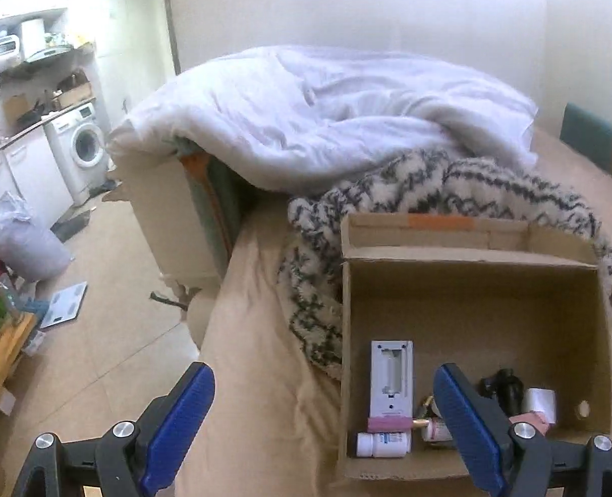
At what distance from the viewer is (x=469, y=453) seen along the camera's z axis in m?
0.067

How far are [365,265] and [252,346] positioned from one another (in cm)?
18.6

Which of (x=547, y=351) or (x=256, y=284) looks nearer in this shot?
(x=547, y=351)

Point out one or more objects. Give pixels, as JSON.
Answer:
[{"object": "washing machine", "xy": [80, 148]}]

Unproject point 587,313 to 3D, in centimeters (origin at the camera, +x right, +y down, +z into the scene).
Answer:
(34.9, 7.0, 25.6)

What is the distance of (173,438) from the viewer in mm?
72

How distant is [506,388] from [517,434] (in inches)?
10.98

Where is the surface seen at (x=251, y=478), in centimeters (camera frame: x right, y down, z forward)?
(-6.2, 23.7, 25.2)

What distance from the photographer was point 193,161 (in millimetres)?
465

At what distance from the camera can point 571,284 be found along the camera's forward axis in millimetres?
281

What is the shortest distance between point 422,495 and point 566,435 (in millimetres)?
203

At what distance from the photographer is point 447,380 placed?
0.091 metres

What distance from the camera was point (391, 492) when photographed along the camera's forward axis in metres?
0.243

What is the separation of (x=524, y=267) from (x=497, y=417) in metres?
0.269

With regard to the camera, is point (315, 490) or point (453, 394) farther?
point (315, 490)

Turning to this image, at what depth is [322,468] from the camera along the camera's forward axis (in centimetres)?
26.5

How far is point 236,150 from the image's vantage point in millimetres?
412

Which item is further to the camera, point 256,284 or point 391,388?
point 256,284
